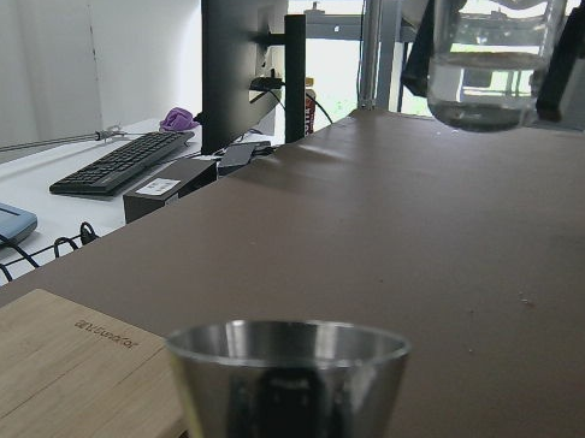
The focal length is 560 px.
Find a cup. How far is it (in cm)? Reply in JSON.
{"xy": [289, 401], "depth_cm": 13.6}
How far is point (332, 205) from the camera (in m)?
0.81
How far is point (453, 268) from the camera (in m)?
0.63
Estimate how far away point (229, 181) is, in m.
0.91
